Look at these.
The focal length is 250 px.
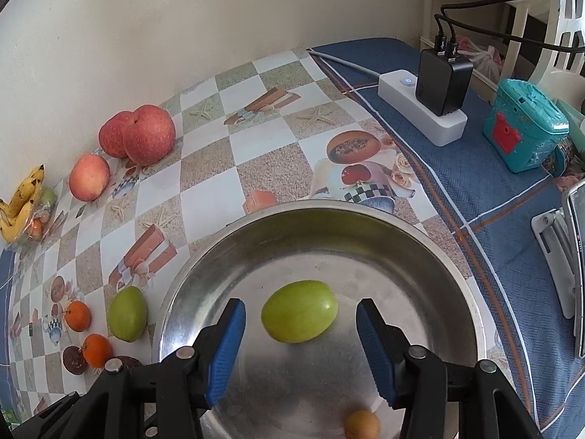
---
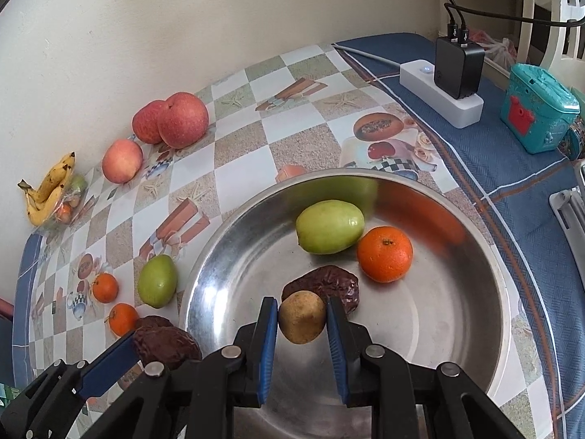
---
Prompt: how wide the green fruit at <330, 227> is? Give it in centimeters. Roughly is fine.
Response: Around 5 cm, I'd say.

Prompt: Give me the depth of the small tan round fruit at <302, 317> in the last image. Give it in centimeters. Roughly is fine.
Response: Close to 11 cm.

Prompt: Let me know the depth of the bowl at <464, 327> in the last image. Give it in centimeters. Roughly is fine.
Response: Depth: 14 cm.

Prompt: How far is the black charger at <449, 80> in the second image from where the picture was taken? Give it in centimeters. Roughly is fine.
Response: Looks like 19 cm.

